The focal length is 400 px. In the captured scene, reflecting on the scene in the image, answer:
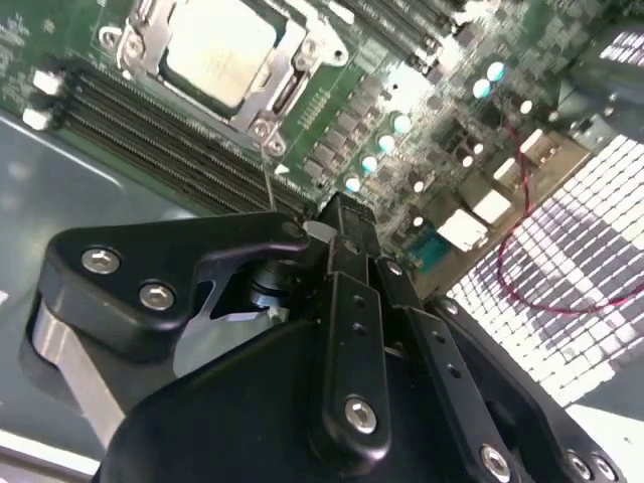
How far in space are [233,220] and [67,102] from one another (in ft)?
0.51

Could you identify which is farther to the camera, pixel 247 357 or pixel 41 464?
pixel 41 464

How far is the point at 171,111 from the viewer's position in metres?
0.21

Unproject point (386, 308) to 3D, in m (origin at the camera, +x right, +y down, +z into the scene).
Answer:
(0.018, 0.019, 0.110)

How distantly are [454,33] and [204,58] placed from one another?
11.5 centimetres

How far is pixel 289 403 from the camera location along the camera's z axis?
0.07m

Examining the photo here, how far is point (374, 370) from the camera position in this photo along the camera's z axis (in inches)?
2.98

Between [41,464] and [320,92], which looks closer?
[41,464]

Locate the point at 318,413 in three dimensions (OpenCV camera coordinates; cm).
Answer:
(0.0, 2.8, 6.3)

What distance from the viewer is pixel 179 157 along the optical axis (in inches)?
8.68

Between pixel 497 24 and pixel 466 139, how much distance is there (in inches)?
2.18

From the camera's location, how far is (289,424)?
0.07 meters

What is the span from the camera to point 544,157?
204 mm

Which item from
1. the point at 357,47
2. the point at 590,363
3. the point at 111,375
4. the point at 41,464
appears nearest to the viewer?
the point at 111,375

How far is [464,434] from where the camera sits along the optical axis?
0.224 feet

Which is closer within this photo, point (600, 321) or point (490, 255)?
point (600, 321)

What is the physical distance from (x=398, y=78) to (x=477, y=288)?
0.11 metres

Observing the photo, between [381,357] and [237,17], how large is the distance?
16.6 cm

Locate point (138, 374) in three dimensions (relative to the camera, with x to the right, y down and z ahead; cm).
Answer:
(-3.2, 2.4, 6.9)

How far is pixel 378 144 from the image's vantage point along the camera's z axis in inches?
8.45

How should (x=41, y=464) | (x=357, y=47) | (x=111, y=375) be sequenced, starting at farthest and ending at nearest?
(x=357, y=47)
(x=41, y=464)
(x=111, y=375)

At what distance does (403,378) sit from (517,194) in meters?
0.16

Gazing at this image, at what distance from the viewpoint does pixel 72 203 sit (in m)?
0.19
